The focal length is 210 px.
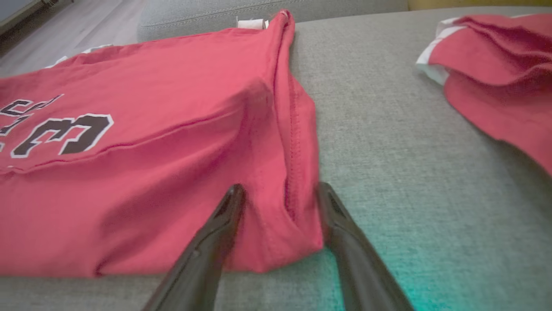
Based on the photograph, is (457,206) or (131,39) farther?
(131,39)

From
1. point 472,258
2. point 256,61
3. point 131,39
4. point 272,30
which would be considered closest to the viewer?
point 472,258

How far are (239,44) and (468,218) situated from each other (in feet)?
0.701

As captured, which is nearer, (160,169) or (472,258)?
(472,258)

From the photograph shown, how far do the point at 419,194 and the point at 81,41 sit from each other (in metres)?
2.021

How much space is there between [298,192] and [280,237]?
24 mm

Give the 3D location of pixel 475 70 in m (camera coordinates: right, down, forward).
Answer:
(0.105, -0.054, 0.108)

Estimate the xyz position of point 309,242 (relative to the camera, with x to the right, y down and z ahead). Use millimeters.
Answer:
(13, 27, 83)

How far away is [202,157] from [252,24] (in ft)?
0.598

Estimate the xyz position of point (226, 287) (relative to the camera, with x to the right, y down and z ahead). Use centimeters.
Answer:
(-2.0, 4.6, 8.5)

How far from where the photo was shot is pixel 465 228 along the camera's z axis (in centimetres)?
8.6

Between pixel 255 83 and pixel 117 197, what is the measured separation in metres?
0.085

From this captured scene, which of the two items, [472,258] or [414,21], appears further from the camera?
[414,21]

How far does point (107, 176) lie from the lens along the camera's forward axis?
11.5cm

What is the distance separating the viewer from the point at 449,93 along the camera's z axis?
0.405 feet

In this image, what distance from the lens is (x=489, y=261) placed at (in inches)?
3.10

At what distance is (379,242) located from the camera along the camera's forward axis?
0.284ft

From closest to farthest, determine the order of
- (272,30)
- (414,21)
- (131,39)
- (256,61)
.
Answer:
(256,61)
(272,30)
(414,21)
(131,39)

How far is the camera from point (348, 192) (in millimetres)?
99

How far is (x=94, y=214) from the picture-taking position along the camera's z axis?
0.097 meters

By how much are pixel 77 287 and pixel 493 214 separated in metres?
0.186

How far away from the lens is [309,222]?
9.3cm

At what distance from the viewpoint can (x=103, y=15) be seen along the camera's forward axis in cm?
156.1
